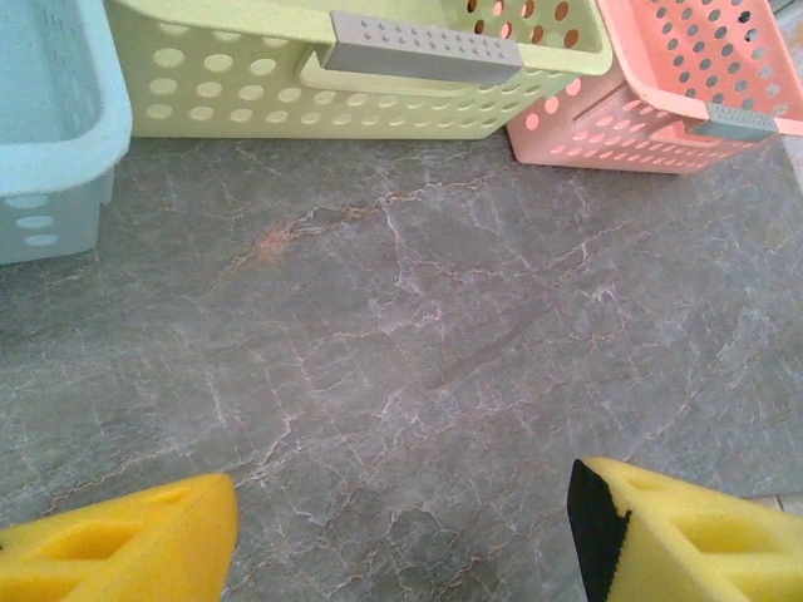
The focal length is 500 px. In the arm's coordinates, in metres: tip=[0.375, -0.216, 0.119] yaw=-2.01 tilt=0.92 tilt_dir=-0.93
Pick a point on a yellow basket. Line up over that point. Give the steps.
Yellow basket: at (213, 68)
Going straight down, the gripper lands at: (254, 479)
Error right in the picture ~ -0.039 m
Error up in the picture ~ 0.125 m
Picture right, in the arm's axes = (cos(yaw), sin(yaw)) = (cos(-2.01), sin(-2.01)) = (-0.425, -0.905)
Picture up, in the arm's axes = (-sin(yaw), cos(yaw)) = (0.905, -0.425)
Move = error right * picture right + error up * picture up = -0.039 * (-0.425, -0.905) + 0.125 * (0.905, -0.425) = (0.130, -0.018) m
Target = tip + move = (0.375, -0.216) + (0.130, -0.018) = (0.505, -0.234) m
Distance to move = sqrt(0.130**2 + (-0.018)**2) = 0.131 m
Lined up to begin with (within 0.02 m)? 0.131 >= 0.02, so no
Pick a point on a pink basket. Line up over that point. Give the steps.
Pink basket: at (700, 87)
Going straight down, the gripper lands at: (254, 479)
Error right in the picture ~ 0.303 m
Error up in the picture ~ 0.278 m
Picture right, in the arm's axes = (cos(yaw), sin(yaw)) = (cos(-2.01), sin(-2.01)) = (-0.425, -0.905)
Picture up, in the arm's axes = (-sin(yaw), cos(yaw)) = (0.905, -0.425)
Move = error right * picture right + error up * picture up = 0.303 * (-0.425, -0.905) + 0.278 * (0.905, -0.425) = (0.123, -0.392) m
Target = tip + move = (0.375, -0.216) + (0.123, -0.392) = (0.498, -0.608) m
Distance to move = sqrt(0.123**2 + (-0.392)**2) = 0.411 m
Lined up to begin with (within 0.02 m)? 0.411 >= 0.02, so no
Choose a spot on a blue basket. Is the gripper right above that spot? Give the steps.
Blue basket: at (45, 206)
Going straight down, the gripper lands at: (254, 479)
Error right in the picture ~ -0.074 m
Error up in the picture ~ 0.067 m
Picture right, in the arm's axes = (cos(yaw), sin(yaw)) = (cos(-2.01), sin(-2.01)) = (-0.425, -0.905)
Picture up, in the arm's axes = (-sin(yaw), cos(yaw)) = (0.905, -0.425)
Move = error right * picture right + error up * picture up = -0.074 * (-0.425, -0.905) + 0.067 * (0.905, -0.425) = (0.092, 0.038) m
Target = tip + move = (0.375, -0.216) + (0.092, 0.038) = (0.467, -0.178) m
Distance to move = sqrt(0.092**2 + 0.038**2) = 0.100 m
Lined up (within 0.02 m)? 0.100 >= 0.02, so no
